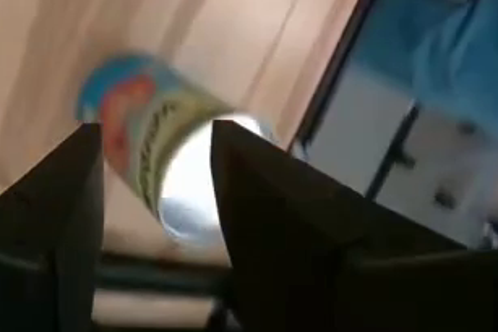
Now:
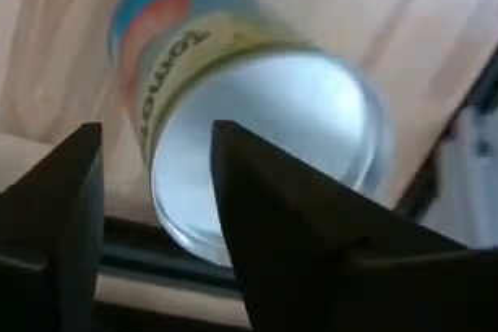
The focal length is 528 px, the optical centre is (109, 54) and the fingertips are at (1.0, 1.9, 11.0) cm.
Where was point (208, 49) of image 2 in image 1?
[181, 115]
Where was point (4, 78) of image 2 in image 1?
out of view
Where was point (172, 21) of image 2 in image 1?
[145, 97]
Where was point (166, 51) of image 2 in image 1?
[148, 118]
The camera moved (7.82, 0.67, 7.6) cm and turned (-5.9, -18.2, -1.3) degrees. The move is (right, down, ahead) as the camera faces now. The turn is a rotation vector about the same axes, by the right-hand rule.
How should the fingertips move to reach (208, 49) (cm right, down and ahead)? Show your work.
In image 1: (181, 115)
Lens distortion: small
With the camera's turn undone = (181, 115) rotated by (5.9, 18.2, 1.3) degrees = (364, 67)
Parallax in x = 364 − 208 = 156 px
Pixels from centre = 364 − 109 = 255 px
Depth = (focal length × move right − pixels from centre × move ahead) / parallax = (528 × 7.82 − 255 × 7.6) / 156 = (4128.96 − 1938) / 156 = 2190.96 / 156 = 14.0 cm
Right of the camera = (x − centre x) × depth / focal length = (208 − 109) × 14.0 / 528 = 2.6 cm
Down from the camera = (y − centre y) × depth / focal length = (49 − 54) × 14.0 / 528 = -0.1 cm
From the fingertips = (right, down, depth) − fingertips = (2.6, -0.1, 14.0) − (1.0, 1.9, 11.0) = (1.6, -2.0, 3.0) cm
Would closing now pinch that exact spot? no
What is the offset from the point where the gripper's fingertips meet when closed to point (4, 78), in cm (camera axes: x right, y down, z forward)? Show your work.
In image 1: out of view, so can't triangulate
Depth by eye ≈ 23.0 cm
Right of the camera = (x − centre x) × depth / focal length = (4 − 109) × 23.0 / 528 = -4.6 cm
Down from the camera = (y − centre y) × depth / focal length = (78 − 54) × 23.0 / 528 = 1.0 cm
From the fingertips = (right, down, depth) − fingertips = (-4.6, 1.0, 23.0) − (1.0, 1.9, 11.0) = (-5.6, -0.9, 12.0) cm
Would closing now pinch that exact spot? no
